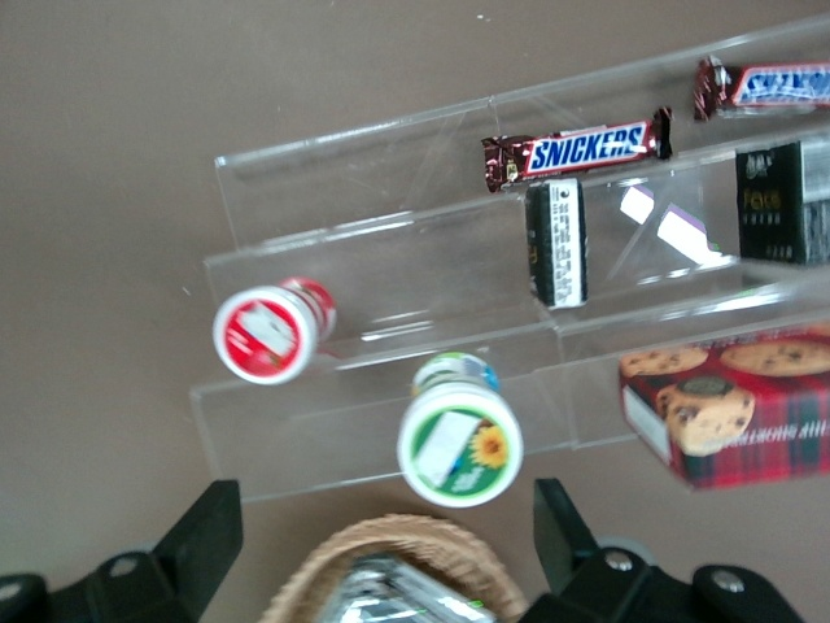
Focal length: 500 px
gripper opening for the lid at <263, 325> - 6 cm
